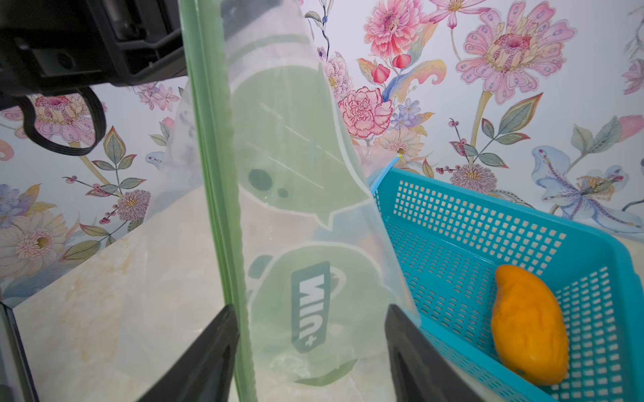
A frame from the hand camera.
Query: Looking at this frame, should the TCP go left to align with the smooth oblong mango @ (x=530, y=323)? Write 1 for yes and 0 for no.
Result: 0
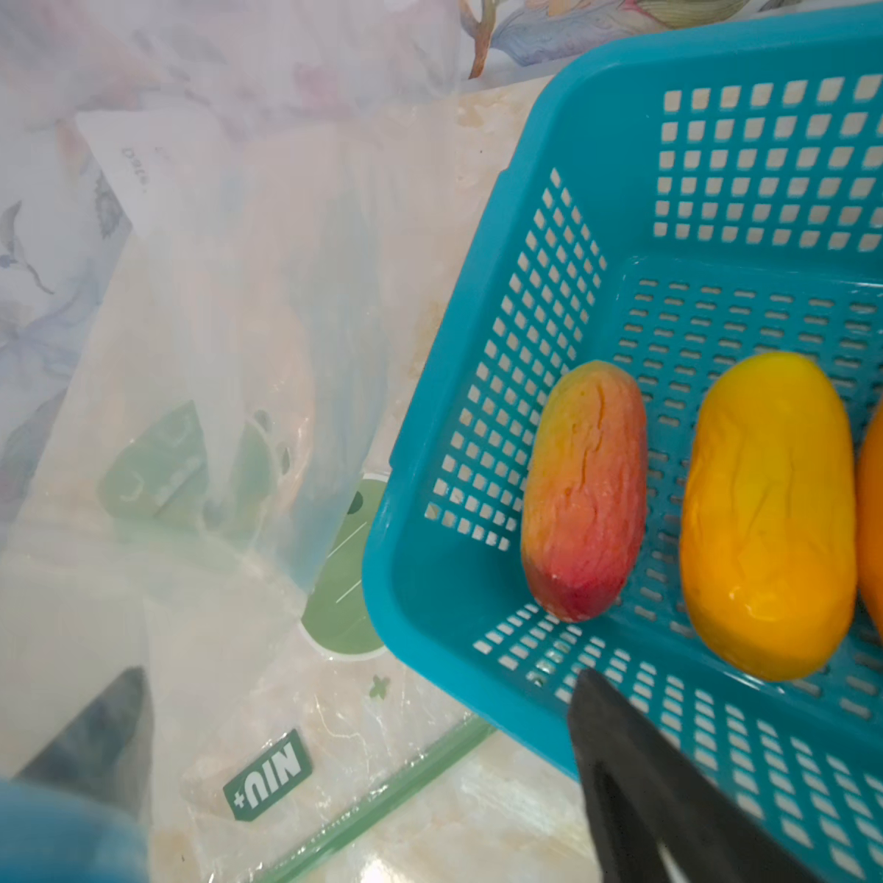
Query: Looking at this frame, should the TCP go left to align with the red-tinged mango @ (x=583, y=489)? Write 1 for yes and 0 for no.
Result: 0
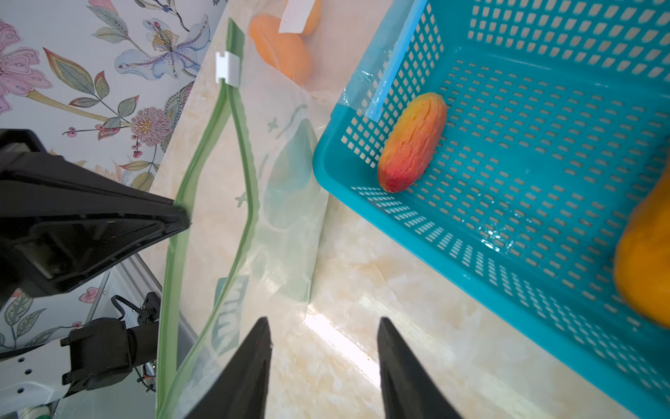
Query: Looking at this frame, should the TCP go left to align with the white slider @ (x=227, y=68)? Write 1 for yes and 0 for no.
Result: 1
